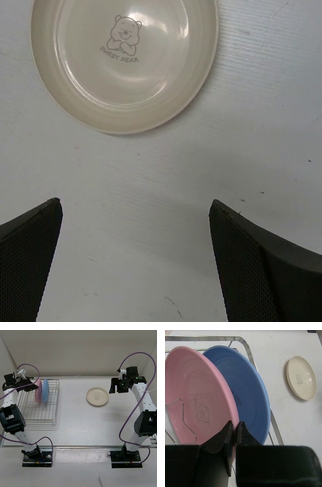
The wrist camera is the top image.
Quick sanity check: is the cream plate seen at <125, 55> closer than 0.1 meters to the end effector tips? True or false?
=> false
